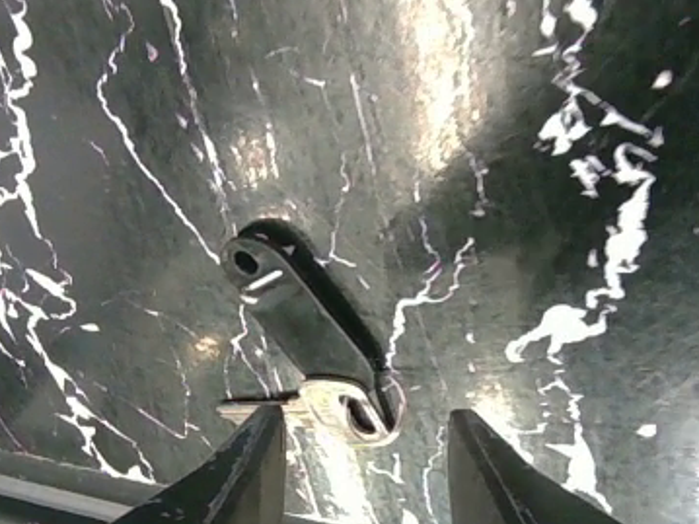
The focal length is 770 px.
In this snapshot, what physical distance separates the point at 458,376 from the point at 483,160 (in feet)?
0.174

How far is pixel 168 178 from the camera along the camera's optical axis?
0.177 m

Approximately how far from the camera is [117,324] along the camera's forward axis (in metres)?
0.213

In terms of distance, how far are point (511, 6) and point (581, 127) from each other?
2.3 cm

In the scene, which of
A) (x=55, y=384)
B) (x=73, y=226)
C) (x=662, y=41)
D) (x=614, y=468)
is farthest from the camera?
(x=55, y=384)

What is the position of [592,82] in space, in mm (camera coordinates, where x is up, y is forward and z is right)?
(29, 127, 40)

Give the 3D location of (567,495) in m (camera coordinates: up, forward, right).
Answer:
(-0.031, 0.097, 0.029)

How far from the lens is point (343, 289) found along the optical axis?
0.172m

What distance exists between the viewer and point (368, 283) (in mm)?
168

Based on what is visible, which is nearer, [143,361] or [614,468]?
[614,468]

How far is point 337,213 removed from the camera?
162 mm

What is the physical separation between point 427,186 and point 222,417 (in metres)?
0.102

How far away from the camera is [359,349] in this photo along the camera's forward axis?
0.580 ft

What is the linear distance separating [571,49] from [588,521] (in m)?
0.076

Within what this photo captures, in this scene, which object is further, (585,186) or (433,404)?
(433,404)

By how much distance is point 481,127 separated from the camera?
0.455 ft

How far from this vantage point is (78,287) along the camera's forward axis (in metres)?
0.212

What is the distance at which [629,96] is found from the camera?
0.410 feet

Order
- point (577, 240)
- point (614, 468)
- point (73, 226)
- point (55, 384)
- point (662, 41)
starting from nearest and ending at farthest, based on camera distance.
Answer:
point (662, 41) < point (577, 240) < point (614, 468) < point (73, 226) < point (55, 384)

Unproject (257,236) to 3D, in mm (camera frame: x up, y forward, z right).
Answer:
(5, 174, -21)

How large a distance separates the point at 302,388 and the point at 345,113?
0.075 meters

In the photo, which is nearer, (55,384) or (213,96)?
(213,96)

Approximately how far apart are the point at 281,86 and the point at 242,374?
8.2 centimetres
